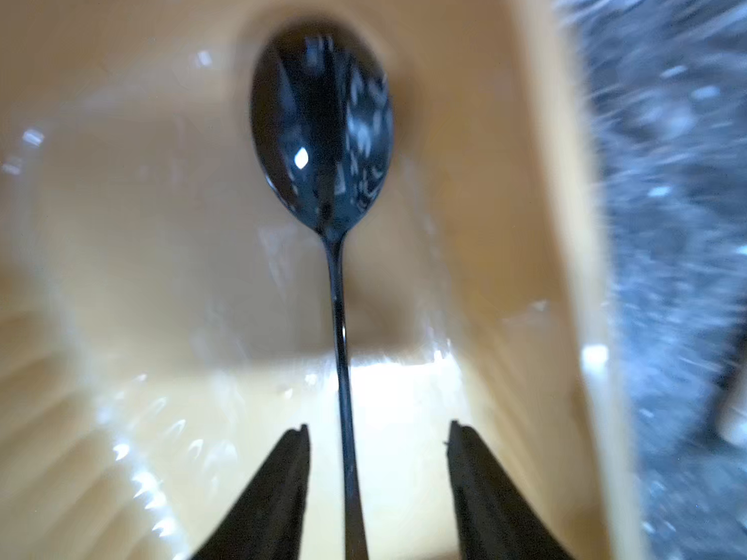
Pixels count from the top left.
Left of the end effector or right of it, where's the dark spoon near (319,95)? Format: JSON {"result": "left"}
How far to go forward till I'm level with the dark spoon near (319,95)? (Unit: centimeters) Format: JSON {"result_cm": 3.6}
